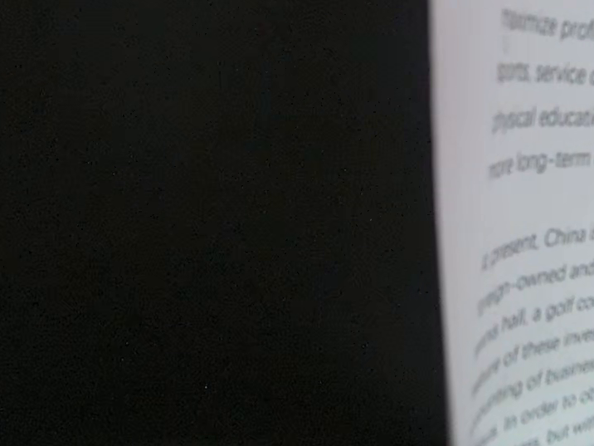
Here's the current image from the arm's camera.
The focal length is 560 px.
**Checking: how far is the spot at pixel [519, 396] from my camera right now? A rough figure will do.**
Approximately 9 cm.

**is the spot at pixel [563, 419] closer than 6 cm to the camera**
No.

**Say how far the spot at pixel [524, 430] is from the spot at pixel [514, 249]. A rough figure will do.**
Approximately 3 cm.

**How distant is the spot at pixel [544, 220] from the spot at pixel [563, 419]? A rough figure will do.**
Approximately 4 cm.

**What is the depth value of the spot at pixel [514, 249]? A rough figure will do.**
Approximately 8 cm.

